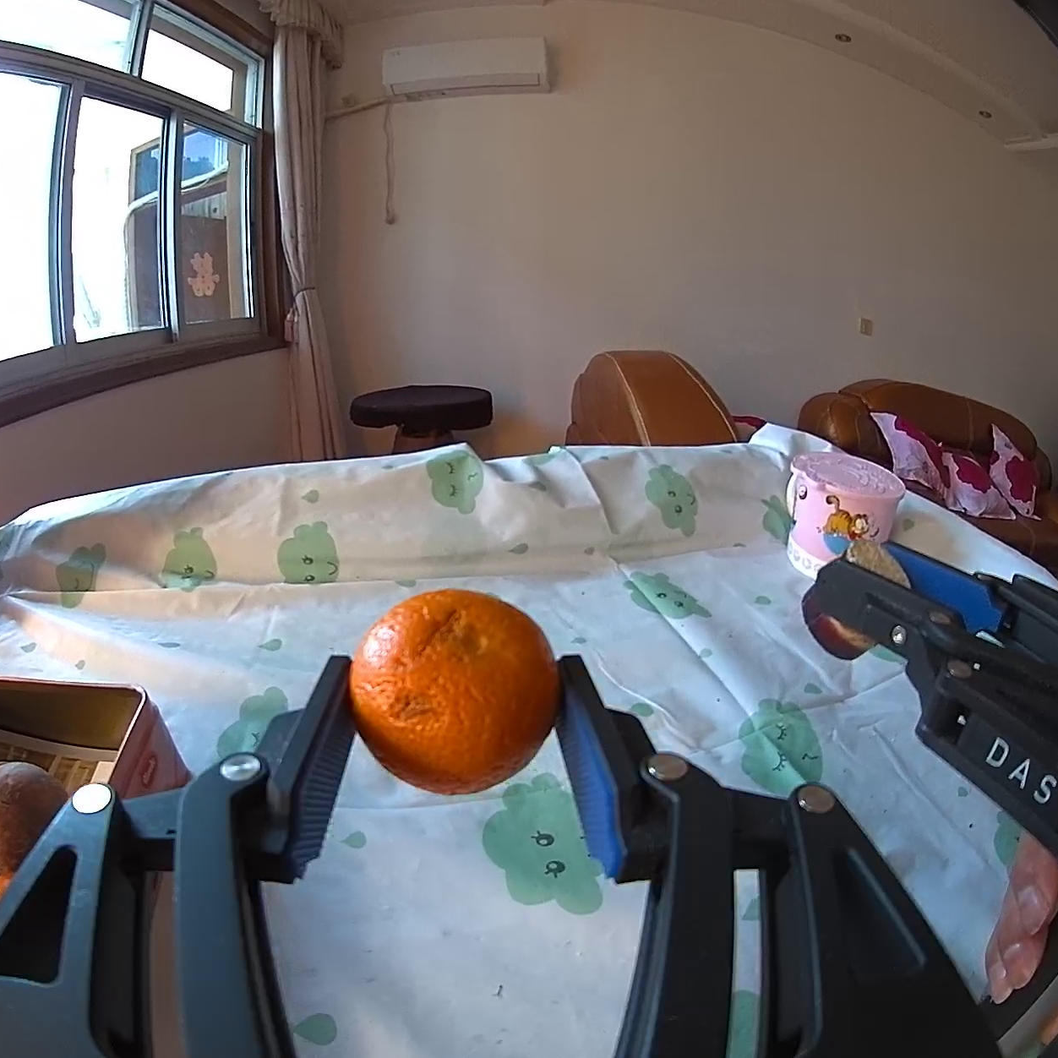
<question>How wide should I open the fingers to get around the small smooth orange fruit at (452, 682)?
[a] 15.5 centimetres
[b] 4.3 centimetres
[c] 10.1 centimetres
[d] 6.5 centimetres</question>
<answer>b</answer>
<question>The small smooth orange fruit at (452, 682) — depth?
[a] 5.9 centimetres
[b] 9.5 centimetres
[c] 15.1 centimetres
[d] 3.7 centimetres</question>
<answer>b</answer>
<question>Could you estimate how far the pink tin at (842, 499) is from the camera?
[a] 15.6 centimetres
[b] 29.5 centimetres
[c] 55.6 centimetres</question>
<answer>b</answer>
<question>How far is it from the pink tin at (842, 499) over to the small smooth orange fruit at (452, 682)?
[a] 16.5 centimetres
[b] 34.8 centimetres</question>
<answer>b</answer>
